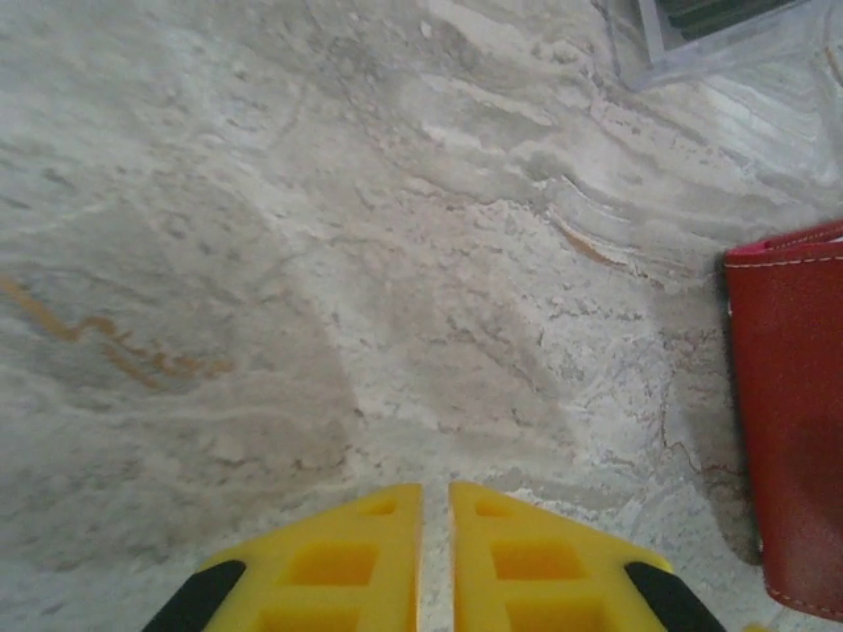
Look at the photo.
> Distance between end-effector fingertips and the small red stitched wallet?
10.5 cm
